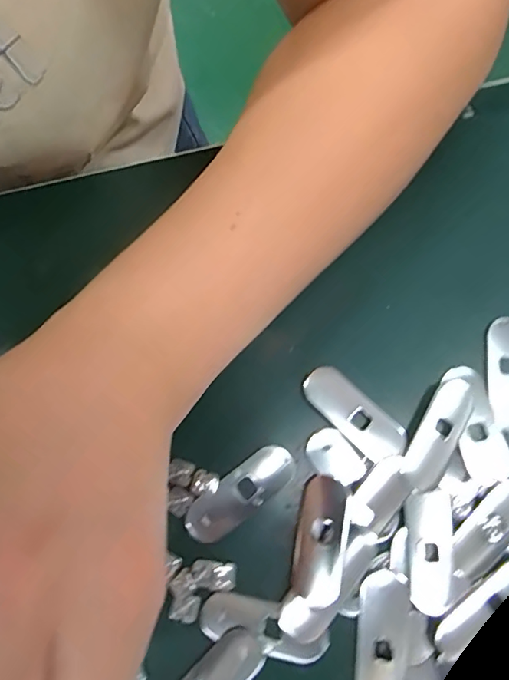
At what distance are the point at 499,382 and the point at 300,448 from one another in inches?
3.71

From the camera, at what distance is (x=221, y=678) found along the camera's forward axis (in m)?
0.192

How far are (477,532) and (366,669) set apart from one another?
0.229ft

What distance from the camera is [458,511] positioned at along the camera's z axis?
0.671 ft

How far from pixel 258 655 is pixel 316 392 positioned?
0.351ft

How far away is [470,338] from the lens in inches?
8.88

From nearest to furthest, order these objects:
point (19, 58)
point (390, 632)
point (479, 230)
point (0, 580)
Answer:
point (0, 580) < point (19, 58) < point (390, 632) < point (479, 230)

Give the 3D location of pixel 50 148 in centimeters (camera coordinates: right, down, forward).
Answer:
(-9.0, -8.4, 21.5)

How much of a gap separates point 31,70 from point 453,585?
0.832 feet

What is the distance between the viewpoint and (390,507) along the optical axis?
0.675 ft

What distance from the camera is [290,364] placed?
0.220m

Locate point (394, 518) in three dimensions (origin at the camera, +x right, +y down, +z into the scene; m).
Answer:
(0.059, 0.075, 0.205)

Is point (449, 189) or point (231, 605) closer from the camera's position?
point (231, 605)

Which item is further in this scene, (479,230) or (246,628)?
(479,230)

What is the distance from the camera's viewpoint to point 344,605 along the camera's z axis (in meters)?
0.197

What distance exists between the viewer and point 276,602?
19.9 centimetres

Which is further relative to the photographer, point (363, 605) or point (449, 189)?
point (449, 189)

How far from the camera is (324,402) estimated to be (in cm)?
21.6

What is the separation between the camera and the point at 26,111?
0.190 meters

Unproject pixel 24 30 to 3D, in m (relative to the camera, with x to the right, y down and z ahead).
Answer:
(-0.079, -0.106, 0.167)

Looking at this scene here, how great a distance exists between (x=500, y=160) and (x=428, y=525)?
179mm

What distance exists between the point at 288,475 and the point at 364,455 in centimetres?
3.4

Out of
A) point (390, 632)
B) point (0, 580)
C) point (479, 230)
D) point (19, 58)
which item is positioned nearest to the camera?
point (0, 580)
